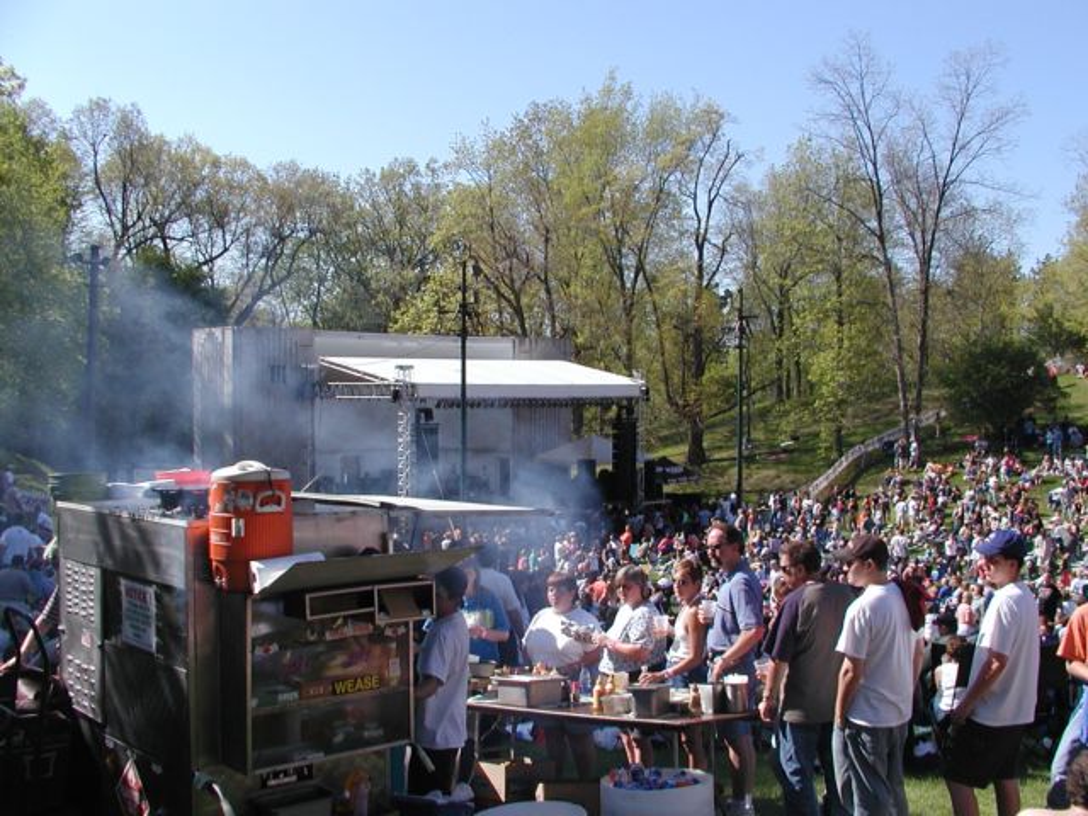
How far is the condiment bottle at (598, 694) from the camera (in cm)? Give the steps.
Endpoints: (601, 675), (598, 712)
True size ≈ 18.9 cm
Size in pixels = √((601 − 598)² + (712 − 675)²) = 37 px
Focal length ≈ 1110 px
Distance = focal length × true size ÷ size in pixels = 1110 × 18.9 ÷ 37 = 567.0 cm
